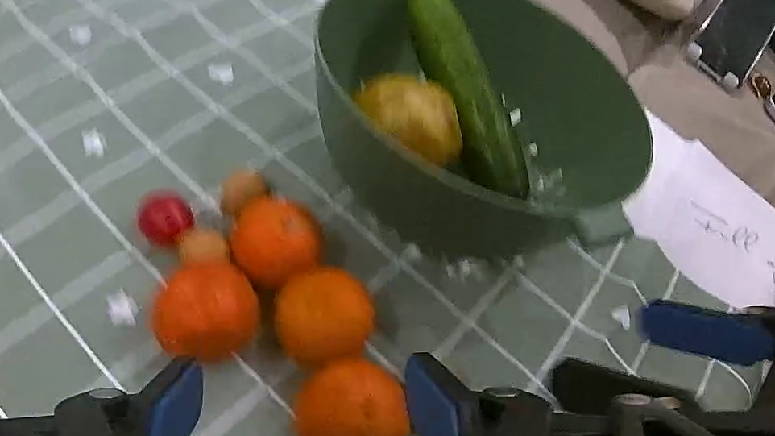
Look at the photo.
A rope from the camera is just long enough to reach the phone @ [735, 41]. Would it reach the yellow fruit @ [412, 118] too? yes
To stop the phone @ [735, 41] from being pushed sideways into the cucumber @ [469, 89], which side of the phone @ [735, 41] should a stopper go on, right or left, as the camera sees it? left
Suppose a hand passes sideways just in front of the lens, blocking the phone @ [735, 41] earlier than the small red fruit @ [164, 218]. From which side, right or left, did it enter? right
